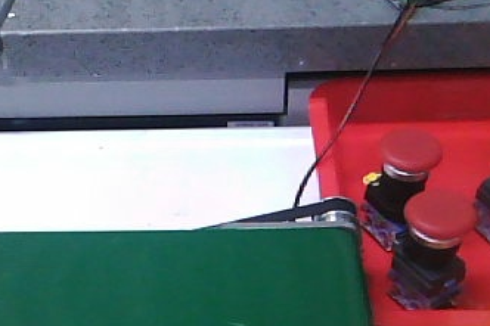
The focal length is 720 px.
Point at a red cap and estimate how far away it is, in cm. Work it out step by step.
Location: (411, 149)
Opposite edges: (381, 151), (442, 151)
Size in pixels = 442 - 381 = 61 px
Physical size ≈ 3.6 cm
Depth = focal length * physical size / size in pixels = 720 * 3.6 / 61 = 42.5 cm
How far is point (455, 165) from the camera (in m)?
0.538
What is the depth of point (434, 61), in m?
0.534
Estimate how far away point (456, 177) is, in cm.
52.9
